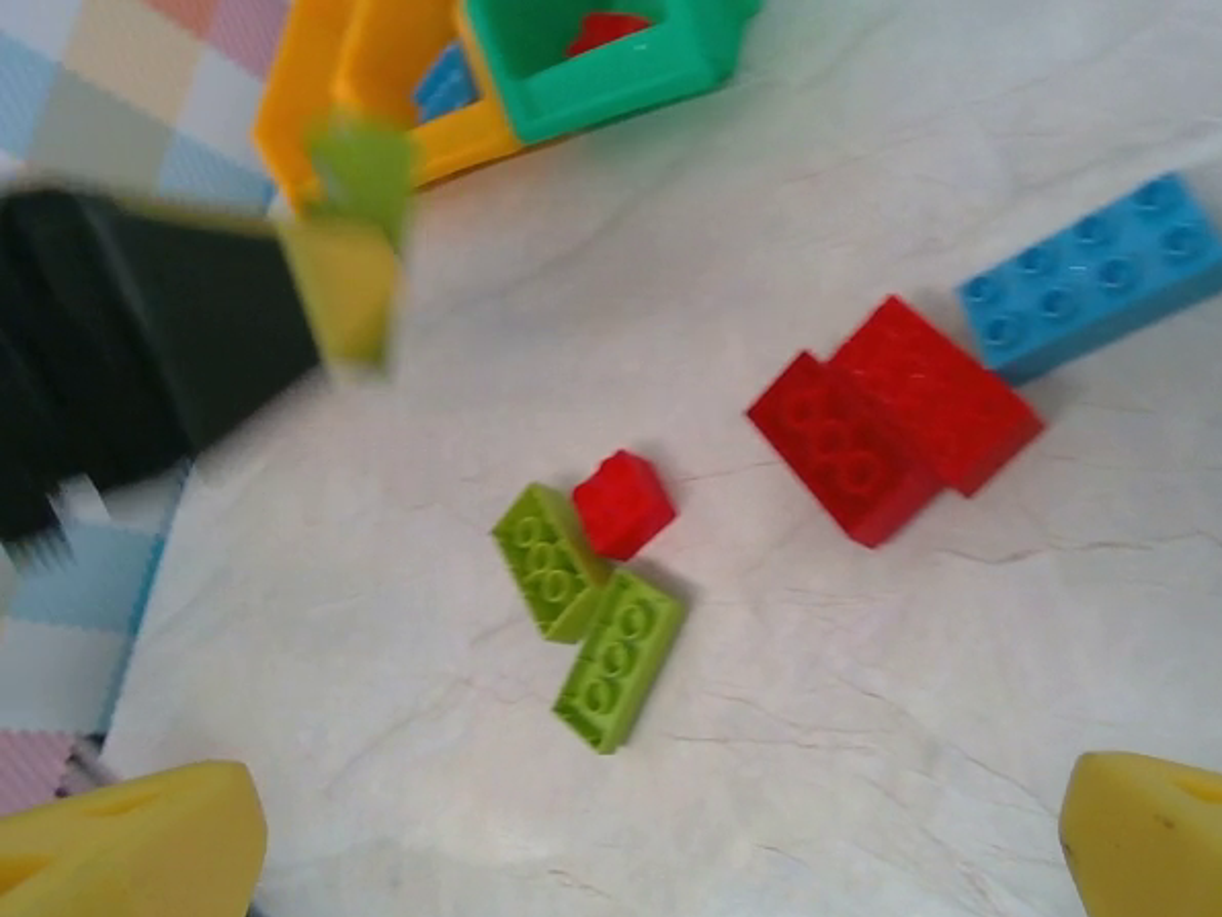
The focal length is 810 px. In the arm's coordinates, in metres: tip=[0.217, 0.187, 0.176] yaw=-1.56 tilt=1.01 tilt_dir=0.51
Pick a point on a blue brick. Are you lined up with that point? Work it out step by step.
Blue brick: at (1145, 257)
Spot straight below the gripper: (1035, 803)
Offset right in the picture ≈ 0.058 m
Offset up in the picture ≈ 0.136 m
Picture right, in the arm's axes = (cos(yaw), sin(yaw)) = (cos(-1.56), sin(-1.56)) = (0.011, -1.000)
Picture up, in the arm's axes = (-sin(yaw), cos(yaw)) = (1.000, 0.011)
Move = offset right · picture right + offset up · picture up = 0.058 · (0.011, -1.000) + 0.136 · (1.000, 0.011) = (0.137, -0.057) m
Goal = tip + move = (0.217, 0.187) + (0.137, -0.057) = (0.354, 0.130) m
Length of the move = √(0.137² + (-0.057)²) = 0.148 m
Lined up (within 0.02 m)? 0.148 ≥ 0.02, so no
